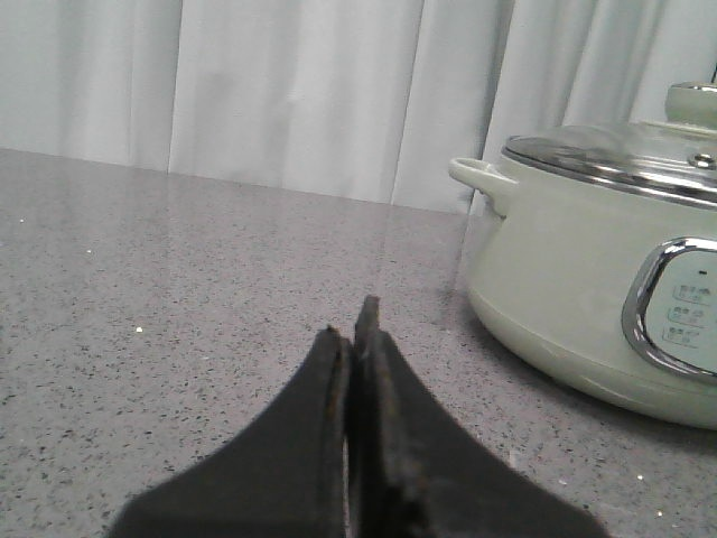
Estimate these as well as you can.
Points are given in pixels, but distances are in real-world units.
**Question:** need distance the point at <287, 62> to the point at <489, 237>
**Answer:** Straight-line distance, the point at <287, 62> to the point at <489, 237>: 470 millimeters.

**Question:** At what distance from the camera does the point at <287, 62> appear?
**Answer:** The camera sees the point at <287, 62> at a depth of 739 millimeters.

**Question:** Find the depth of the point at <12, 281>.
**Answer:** From the lens, the point at <12, 281> is about 381 millimeters away.

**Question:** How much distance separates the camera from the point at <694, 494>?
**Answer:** The scene depth at the point at <694, 494> is 265 millimeters.

